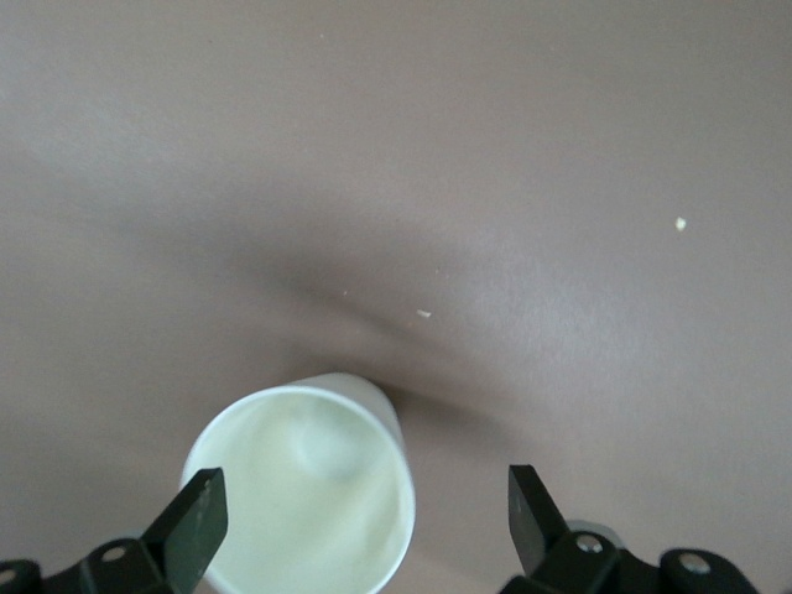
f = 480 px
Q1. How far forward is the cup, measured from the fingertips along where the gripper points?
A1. Around 66 mm

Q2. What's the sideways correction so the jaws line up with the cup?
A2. Left by 32 mm

